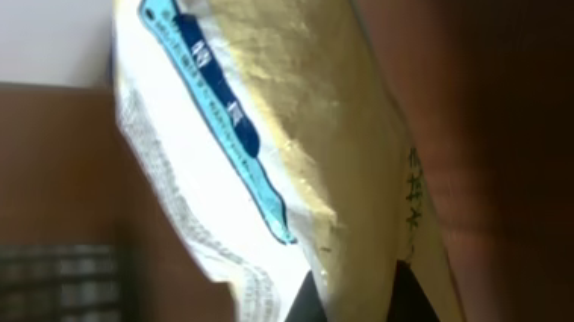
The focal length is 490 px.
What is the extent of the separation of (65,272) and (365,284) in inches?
21.37

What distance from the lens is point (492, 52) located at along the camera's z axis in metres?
0.207

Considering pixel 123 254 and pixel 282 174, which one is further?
pixel 123 254

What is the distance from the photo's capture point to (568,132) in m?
0.179

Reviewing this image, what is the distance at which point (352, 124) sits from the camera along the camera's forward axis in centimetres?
8.4

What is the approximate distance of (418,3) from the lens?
0.244m

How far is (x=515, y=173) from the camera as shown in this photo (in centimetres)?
19.9

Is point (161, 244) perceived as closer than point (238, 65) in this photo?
No

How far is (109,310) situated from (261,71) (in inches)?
21.52

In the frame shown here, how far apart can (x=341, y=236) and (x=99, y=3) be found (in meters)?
0.660

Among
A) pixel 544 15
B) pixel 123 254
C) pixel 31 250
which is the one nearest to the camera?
pixel 544 15

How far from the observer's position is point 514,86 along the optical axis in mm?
198

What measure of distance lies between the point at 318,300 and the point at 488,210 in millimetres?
158

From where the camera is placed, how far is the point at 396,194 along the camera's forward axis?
88 mm

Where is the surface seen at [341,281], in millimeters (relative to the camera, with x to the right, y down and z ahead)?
(9, 18, 76)

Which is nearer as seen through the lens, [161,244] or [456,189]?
[456,189]

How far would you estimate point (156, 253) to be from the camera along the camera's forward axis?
597 mm

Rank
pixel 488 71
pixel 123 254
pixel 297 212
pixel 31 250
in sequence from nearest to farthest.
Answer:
1. pixel 297 212
2. pixel 488 71
3. pixel 31 250
4. pixel 123 254

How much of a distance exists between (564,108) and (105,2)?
611 mm

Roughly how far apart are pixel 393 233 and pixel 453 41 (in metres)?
0.168

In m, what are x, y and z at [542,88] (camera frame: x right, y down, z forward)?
(0.104, -0.029, 0.187)

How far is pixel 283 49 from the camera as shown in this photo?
8.4 centimetres

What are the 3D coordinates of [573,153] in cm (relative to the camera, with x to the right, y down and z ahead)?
(11.0, -0.3, 17.7)
